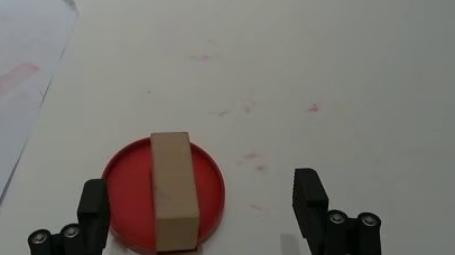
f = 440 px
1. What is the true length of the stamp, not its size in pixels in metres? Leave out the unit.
0.06
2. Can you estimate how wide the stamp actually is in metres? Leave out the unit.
0.02
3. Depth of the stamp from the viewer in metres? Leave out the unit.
0.20
